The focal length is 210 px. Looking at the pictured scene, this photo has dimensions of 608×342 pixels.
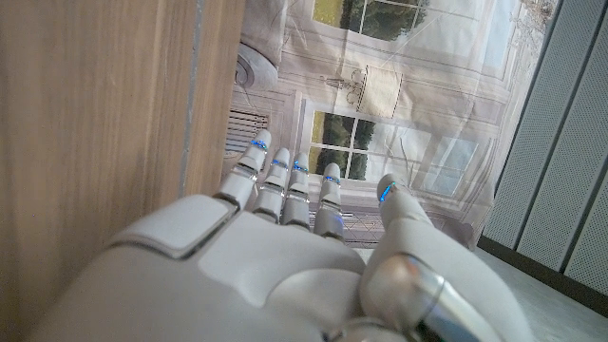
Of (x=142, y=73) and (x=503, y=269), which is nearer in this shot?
(x=142, y=73)

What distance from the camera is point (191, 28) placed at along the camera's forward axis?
0.788 ft

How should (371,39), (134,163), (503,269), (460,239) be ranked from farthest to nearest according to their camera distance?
1. (503,269)
2. (460,239)
3. (371,39)
4. (134,163)

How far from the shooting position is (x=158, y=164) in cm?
21.8

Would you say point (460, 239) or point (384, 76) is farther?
point (460, 239)

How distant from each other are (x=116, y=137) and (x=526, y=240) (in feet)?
5.563

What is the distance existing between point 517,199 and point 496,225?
0.595 feet

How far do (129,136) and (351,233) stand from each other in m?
0.607

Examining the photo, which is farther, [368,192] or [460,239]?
[460,239]

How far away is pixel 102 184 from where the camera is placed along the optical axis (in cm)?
14.7

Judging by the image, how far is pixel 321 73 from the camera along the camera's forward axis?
55.7cm

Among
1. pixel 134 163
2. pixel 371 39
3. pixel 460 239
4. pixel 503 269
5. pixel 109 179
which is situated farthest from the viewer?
pixel 503 269

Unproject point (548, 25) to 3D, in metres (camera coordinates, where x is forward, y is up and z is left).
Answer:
(0.627, 0.419, -0.712)

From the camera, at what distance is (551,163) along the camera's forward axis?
3.620ft

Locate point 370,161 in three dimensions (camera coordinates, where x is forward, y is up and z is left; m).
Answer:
(0.652, 0.047, -0.192)

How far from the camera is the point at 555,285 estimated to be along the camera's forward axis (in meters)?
1.019

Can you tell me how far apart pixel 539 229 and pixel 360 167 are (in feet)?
3.886

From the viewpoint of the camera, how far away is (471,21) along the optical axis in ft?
1.730

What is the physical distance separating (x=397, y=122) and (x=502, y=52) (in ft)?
1.046

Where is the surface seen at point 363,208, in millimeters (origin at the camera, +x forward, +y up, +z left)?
(672, -89, -177)

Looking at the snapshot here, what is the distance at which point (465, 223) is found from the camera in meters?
0.743

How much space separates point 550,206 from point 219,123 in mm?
1580

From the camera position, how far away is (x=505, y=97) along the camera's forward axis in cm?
61.5
